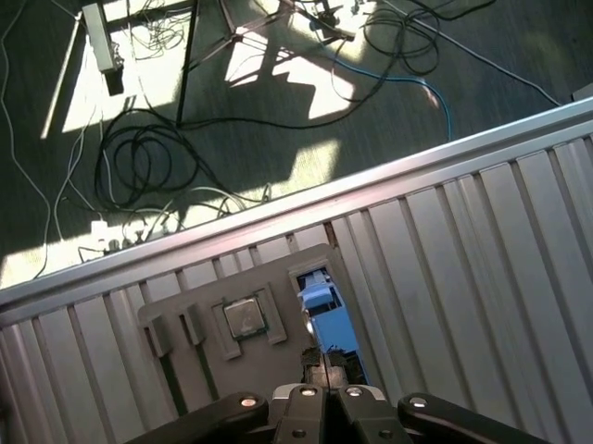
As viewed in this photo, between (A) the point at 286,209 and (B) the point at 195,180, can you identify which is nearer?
(A) the point at 286,209

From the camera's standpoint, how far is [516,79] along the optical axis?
1175mm

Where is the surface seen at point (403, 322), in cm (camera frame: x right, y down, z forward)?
(10.8, 9.6, 36.7)

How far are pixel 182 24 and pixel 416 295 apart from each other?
1.23 m

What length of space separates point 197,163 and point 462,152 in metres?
0.98

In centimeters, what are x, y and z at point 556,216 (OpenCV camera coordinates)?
(26.1, -1.0, 36.4)

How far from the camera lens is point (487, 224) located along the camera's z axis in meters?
0.37

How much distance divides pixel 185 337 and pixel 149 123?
1048mm

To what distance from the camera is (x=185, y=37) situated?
120.7cm

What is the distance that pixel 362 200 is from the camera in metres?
0.37

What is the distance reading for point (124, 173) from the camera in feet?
3.97

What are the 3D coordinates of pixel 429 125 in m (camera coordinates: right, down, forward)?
(0.431, -0.327, 1.181)

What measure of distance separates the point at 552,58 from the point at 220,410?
4.892 feet

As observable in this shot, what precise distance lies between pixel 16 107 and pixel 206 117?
2.153 feet

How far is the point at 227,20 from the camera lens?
117.9cm

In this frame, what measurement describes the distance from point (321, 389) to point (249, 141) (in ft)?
3.75

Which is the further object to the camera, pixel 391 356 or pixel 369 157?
pixel 369 157

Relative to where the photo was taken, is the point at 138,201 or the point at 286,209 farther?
the point at 138,201

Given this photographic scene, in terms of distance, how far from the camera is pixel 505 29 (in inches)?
46.36

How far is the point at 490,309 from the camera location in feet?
1.20

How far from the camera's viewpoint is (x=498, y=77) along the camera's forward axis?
1.18 metres
